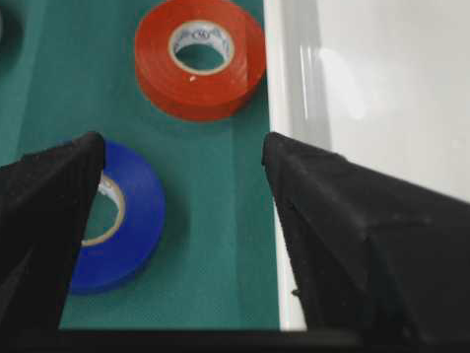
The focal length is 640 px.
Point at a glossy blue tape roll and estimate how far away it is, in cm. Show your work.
Location: (111, 258)
Edge pixels: (108, 289), (141, 157)
Span in pixels = sqrt((141 - 108)^2 + (289 - 157)^2) = 136 px
Real span ≈ 6.6 cm
Distance from the camera = focal length * real span / span in pixels = 640 * 6.6 / 136 = 31.1 cm
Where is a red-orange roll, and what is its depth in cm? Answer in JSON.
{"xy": [190, 94], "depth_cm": 33.9}
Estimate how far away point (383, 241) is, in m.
0.085
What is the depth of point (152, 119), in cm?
35.2
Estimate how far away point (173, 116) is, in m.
0.353
